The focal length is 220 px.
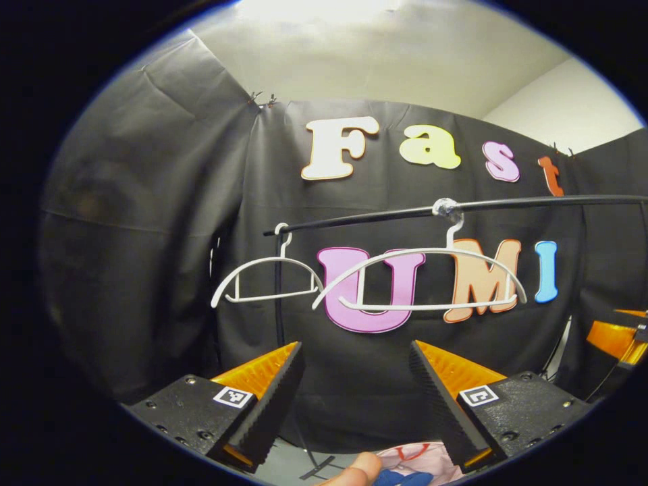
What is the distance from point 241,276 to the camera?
2.042ft

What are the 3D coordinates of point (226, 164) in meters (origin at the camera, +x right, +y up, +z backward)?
(-0.332, 0.291, -0.623)

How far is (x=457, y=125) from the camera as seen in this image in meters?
0.630

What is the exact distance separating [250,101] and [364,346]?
1163 mm

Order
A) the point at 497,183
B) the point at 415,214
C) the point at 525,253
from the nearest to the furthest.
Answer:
the point at 415,214 → the point at 525,253 → the point at 497,183

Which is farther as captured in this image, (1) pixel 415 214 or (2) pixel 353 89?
(2) pixel 353 89

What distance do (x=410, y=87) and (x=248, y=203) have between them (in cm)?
168.4

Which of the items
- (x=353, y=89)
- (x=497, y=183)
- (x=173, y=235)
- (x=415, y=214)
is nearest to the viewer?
(x=415, y=214)

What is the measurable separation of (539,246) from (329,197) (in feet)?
2.648

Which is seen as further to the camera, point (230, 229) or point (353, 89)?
point (353, 89)

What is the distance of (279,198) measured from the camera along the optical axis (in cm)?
67.4

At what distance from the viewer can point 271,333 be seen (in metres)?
0.610

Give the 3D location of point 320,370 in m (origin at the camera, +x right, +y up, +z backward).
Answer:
(-0.026, -0.454, -0.575)

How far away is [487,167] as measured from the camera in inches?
22.91

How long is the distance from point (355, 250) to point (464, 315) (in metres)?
0.411

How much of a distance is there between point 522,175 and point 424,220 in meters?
0.540

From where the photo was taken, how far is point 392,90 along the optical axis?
4.184ft

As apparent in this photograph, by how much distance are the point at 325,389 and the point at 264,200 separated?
73.6 centimetres

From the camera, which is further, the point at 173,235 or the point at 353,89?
the point at 353,89

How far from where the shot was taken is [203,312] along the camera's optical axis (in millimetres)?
540

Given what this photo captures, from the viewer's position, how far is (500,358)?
0.472 metres

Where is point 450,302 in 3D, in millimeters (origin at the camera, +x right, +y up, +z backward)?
(370, -204, -538)

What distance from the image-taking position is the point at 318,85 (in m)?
1.222
